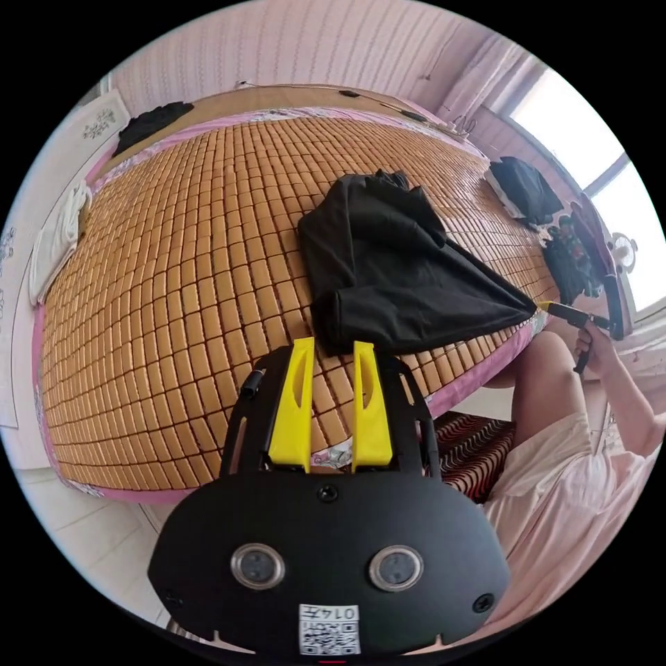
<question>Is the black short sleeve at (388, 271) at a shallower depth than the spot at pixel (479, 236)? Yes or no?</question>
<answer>yes</answer>
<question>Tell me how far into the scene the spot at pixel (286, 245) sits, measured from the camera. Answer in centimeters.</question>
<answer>~26.0 centimeters</answer>
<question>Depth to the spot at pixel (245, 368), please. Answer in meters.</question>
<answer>~0.217 meters</answer>
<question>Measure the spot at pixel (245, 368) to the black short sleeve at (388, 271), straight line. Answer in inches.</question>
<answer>~9.4 inches</answer>
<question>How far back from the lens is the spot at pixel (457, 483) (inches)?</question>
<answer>~10.0 inches</answer>
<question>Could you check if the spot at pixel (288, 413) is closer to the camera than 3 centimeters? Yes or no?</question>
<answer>no</answer>
